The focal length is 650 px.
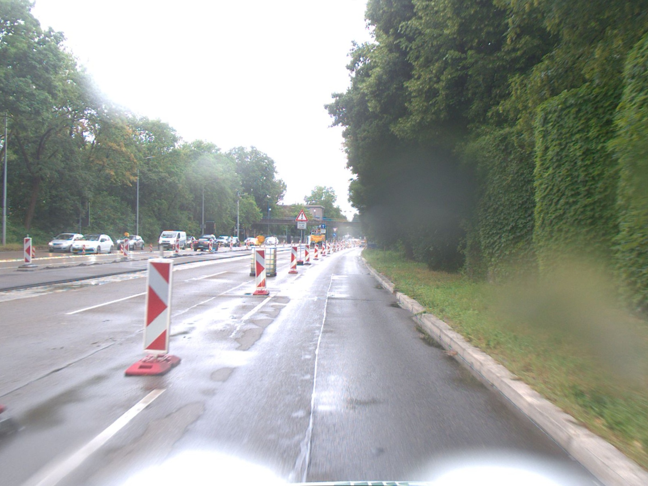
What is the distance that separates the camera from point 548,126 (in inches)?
579

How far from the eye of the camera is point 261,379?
23.8ft

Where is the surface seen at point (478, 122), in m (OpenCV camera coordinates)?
(4.99, -3.73, 20.94)

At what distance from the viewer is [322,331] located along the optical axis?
35.5 feet

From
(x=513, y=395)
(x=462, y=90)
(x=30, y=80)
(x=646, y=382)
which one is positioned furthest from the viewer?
(x=30, y=80)

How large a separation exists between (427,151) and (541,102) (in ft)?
29.4

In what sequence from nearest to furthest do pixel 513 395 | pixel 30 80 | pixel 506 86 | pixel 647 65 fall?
pixel 513 395, pixel 647 65, pixel 506 86, pixel 30 80

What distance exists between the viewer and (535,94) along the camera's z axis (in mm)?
16302

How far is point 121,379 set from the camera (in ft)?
24.6

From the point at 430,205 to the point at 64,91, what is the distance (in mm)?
34929

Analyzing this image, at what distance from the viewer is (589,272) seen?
13.4m

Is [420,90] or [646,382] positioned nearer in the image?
[646,382]

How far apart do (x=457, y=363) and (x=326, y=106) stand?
72.8 feet

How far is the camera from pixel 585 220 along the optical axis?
13.4 m

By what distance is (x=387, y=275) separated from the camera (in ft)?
83.7

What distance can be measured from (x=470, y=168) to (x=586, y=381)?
561 inches

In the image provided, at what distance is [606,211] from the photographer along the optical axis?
41.7 feet

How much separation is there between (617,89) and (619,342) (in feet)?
21.9

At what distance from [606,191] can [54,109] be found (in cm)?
4753

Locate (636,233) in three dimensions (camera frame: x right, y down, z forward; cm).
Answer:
(489, -13, 1003)

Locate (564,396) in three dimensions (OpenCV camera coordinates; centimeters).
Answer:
(209, 127, 561)

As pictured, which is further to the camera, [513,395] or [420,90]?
[420,90]

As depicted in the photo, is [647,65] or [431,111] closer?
[647,65]
